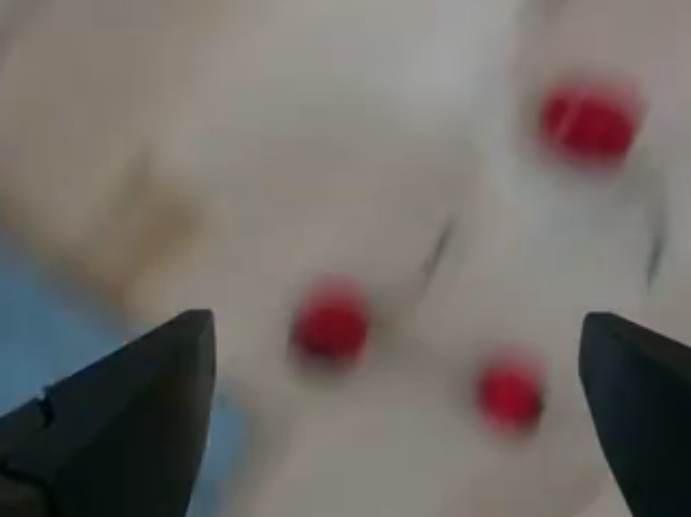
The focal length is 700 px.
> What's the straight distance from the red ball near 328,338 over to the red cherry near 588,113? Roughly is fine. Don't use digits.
nine centimetres
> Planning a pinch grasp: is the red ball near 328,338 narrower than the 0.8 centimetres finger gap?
no
